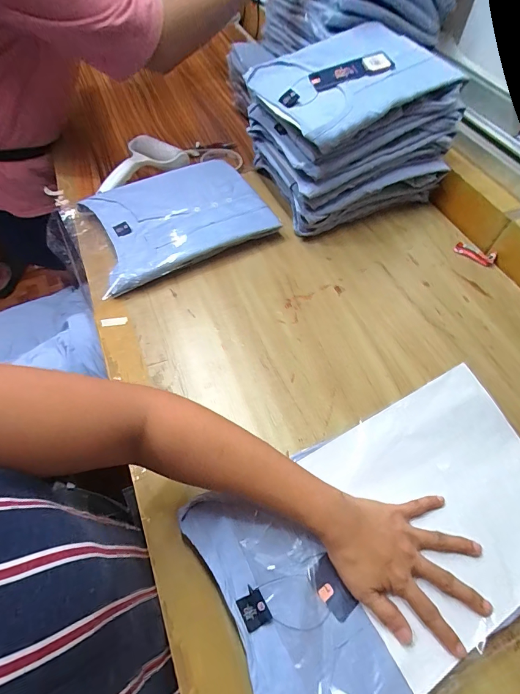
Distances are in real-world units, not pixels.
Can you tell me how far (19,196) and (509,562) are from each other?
102.3 cm

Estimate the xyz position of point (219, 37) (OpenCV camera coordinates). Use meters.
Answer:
(-0.107, -0.826, 0.962)

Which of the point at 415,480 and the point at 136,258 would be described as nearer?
the point at 415,480

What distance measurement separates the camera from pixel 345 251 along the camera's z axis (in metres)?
0.588

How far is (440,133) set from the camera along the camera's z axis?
0.544 metres

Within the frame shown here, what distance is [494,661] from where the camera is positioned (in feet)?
1.046

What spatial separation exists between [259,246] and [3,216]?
634 millimetres

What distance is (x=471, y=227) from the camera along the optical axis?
0.617 m

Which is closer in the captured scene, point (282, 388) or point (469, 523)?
point (469, 523)

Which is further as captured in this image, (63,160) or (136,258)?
(63,160)

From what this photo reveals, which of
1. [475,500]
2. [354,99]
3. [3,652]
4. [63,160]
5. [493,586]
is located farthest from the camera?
[63,160]

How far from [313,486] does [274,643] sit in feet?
0.434

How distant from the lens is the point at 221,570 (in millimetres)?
325

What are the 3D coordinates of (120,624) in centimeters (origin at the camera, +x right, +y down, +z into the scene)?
(-8.9, 17.8, 23.1)

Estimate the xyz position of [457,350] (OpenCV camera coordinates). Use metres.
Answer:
(0.270, 0.005, 0.492)

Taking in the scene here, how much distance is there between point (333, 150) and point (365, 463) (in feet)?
1.335

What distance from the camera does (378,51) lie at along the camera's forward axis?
54.3 centimetres

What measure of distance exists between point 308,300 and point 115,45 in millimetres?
417

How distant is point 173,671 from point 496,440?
1.297ft

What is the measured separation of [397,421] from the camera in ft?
1.306

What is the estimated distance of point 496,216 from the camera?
1.867 feet

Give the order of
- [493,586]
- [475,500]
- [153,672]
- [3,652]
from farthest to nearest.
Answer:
1. [475,500]
2. [493,586]
3. [153,672]
4. [3,652]

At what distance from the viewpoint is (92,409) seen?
0.824 ft
